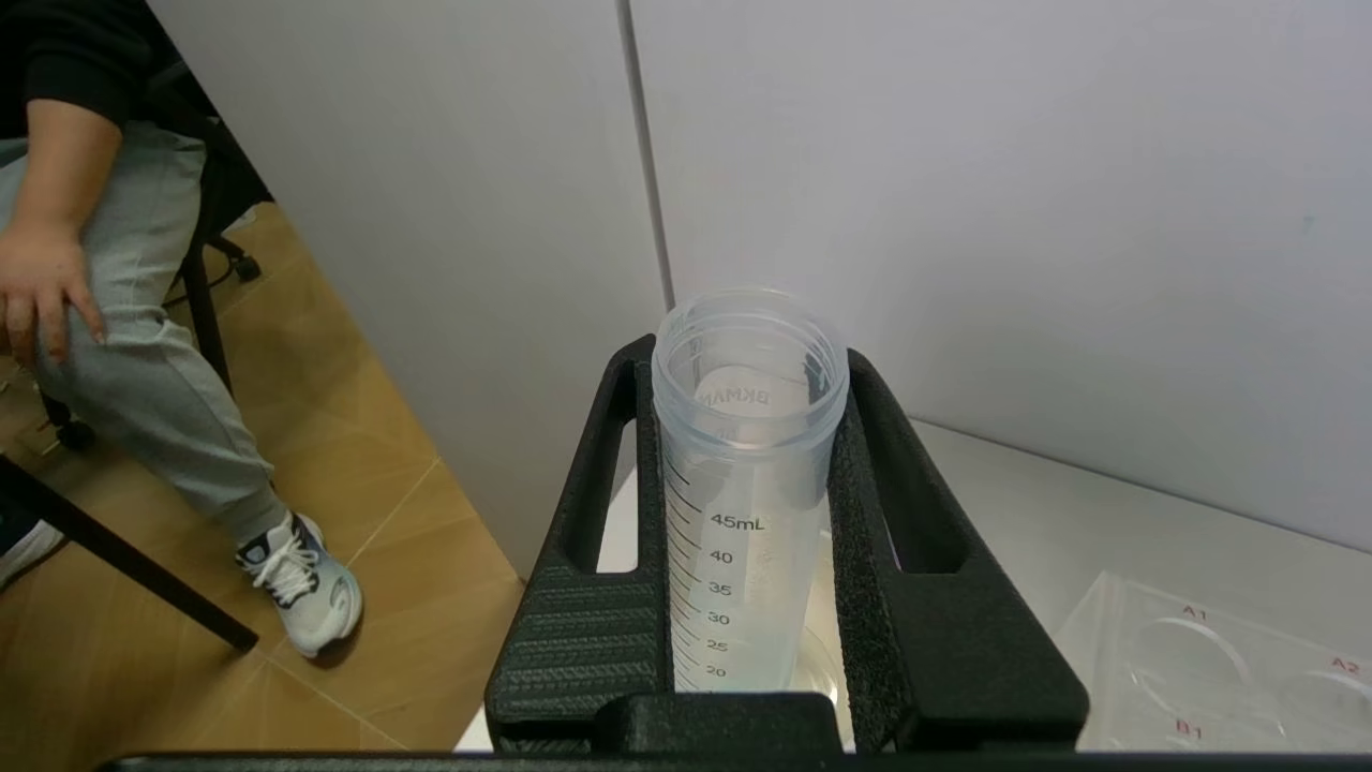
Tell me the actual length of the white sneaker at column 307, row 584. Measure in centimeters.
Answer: 22.7 cm end to end.
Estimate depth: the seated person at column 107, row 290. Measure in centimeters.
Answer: About 93.0 cm from the camera.
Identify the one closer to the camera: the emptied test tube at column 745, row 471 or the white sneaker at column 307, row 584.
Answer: The emptied test tube is nearer the lens.
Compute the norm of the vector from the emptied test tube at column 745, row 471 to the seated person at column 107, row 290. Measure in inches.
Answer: Close to 45.1 in.
